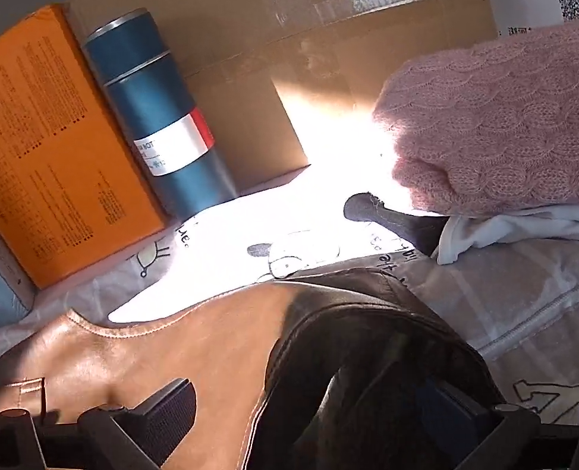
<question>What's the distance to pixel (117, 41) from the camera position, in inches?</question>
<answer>13.0</answer>
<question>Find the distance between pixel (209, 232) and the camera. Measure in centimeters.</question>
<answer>38.4</answer>
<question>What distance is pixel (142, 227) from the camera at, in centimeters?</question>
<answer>49.1</answer>
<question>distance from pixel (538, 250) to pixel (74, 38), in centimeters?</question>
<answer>45.7</answer>
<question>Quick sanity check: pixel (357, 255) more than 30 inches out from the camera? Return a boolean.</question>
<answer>false</answer>
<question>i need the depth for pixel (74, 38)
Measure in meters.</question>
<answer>0.394</answer>
